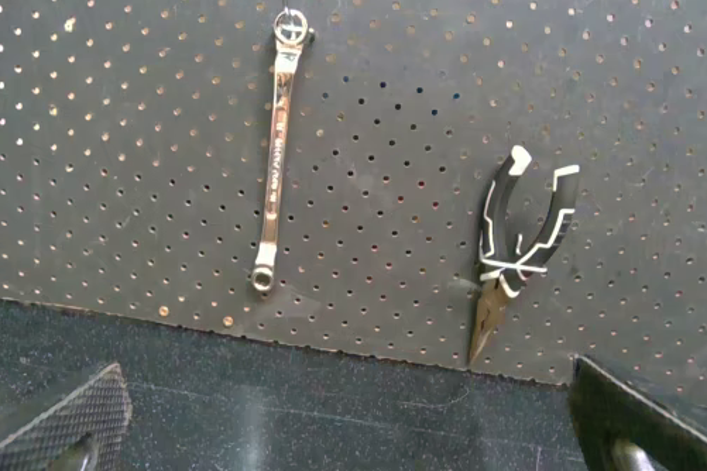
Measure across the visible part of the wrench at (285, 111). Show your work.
True size ≈ 19.8 cm
Endpoints: (270, 289), (295, 9)
Size in pixels = √((295 - 270)² + (289 - 9)²) = 281 px
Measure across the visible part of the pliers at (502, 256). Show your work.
True size ≈ 4.7 cm
Endpoints: (478, 248), (545, 271)
Size in pixels = √((545 - 478)² + (271 - 248)²) = 71 px
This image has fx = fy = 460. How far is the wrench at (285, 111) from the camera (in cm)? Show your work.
Distance from the camera = focal length × true size / size in pixels = 460 × 19.8 / 281 = 32.4 cm
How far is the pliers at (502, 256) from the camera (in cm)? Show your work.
Distance from the camera = focal length × true size / size in pixels = 460 × 4.7 / 71 = 30.5 cm
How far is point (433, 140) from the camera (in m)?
0.323
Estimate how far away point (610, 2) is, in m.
0.296
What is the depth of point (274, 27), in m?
0.307
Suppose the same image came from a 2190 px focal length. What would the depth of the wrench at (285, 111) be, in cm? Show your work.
Distance from the camera = focal length × true size / size in pixels = 2190 × 19.8 / 281 = 154.3 cm
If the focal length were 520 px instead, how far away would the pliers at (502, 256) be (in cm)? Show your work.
Distance from the camera = focal length × true size / size in pixels = 520 × 4.7 / 71 = 34.4 cm
